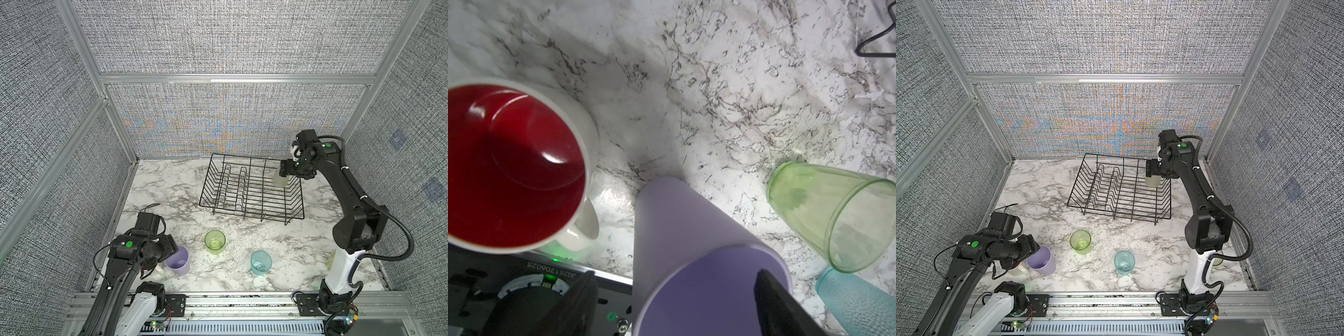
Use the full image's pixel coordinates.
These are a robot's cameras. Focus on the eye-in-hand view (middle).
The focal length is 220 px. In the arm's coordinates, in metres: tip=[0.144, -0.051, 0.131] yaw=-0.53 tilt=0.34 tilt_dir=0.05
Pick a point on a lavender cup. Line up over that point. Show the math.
Lavender cup: at (690, 230)
Spot straight below the gripper: (668, 272)
Error right in the image ≈ 0.017 m
Error up in the image ≈ 0.009 m
Image right, in the arm's axes = (cos(yaw), sin(yaw)) = (cos(-0.53), sin(-0.53)) = (0.863, -0.506)
Image up, in the arm's axes = (-sin(yaw), cos(yaw)) = (0.506, 0.863)
Move = error right * image right + error up * image up = 0.017 * (0.863, -0.506) + 0.009 * (0.506, 0.863) = (0.019, -0.001) m
Goal = tip + move = (0.144, -0.051) + (0.019, -0.001) = (0.163, -0.052) m
Distance to move = sqrt(0.019^2 + (-0.001)^2) = 0.019 m
Already lined up (within 0.02 m)? 0.019 < 0.02, so yes
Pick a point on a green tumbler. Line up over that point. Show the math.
Green tumbler: at (834, 210)
Spot straight below the gripper: (668, 272)
Error right in the image ≈ 0.148 m
Error up in the image ≈ -0.009 m (measured parallel to the ground, though from here the point appears above the landing spot)
Image right, in the arm's axes = (cos(yaw), sin(yaw)) = (cos(-0.53), sin(-0.53)) = (0.863, -0.506)
Image up, in the arm's axes = (-sin(yaw), cos(yaw)) = (0.506, 0.863)
Move = error right * image right + error up * image up = 0.148 * (0.863, -0.506) + (-0.009) * (0.506, 0.863) = (0.123, -0.083) m
Goal = tip + move = (0.144, -0.051) + (0.123, -0.083) = (0.267, -0.134) m
Distance to move = sqrt(0.123^2 + (-0.083)^2) = 0.148 m
Already lined up (within 0.02 m)? 0.148 >= 0.02, so no
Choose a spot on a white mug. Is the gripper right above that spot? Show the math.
White mug: at (490, 163)
Spot straight below the gripper: (668, 272)
Error right in the image ≈ -0.109 m
Error up in the image ≈ 0.029 m
Image right, in the arm's axes = (cos(yaw), sin(yaw)) = (cos(-0.53), sin(-0.53)) = (0.863, -0.506)
Image up, in the arm's axes = (-sin(yaw), cos(yaw)) = (0.506, 0.863)
Move = error right * image right + error up * image up = -0.109 * (0.863, -0.506) + 0.029 * (0.506, 0.863) = (-0.079, 0.080) m
Goal = tip + move = (0.144, -0.051) + (-0.079, 0.080) = (0.065, 0.029) m
Distance to move = sqrt((-0.079)^2 + 0.080^2) = 0.112 m
Lined up (within 0.02 m)? 0.112 >= 0.02, so no
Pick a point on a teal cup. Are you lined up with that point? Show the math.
Teal cup: at (867, 310)
Spot straight below the gripper: (668, 272)
Error right in the image ≈ 0.269 m
Error up in the image ≈ -0.167 m
Image right, in the arm's axes = (cos(yaw), sin(yaw)) = (cos(-0.53), sin(-0.53)) = (0.863, -0.506)
Image up, in the arm's axes = (-sin(yaw), cos(yaw)) = (0.506, 0.863)
Move = error right * image right + error up * image up = 0.269 * (0.863, -0.506) + (-0.167) * (0.506, 0.863) = (0.148, -0.280) m
Goal = tip + move = (0.144, -0.051) + (0.148, -0.280) = (0.292, -0.331) m
Distance to move = sqrt(0.148^2 + (-0.280)^2) = 0.317 m
Lined up (within 0.02 m)? 0.317 >= 0.02, so no
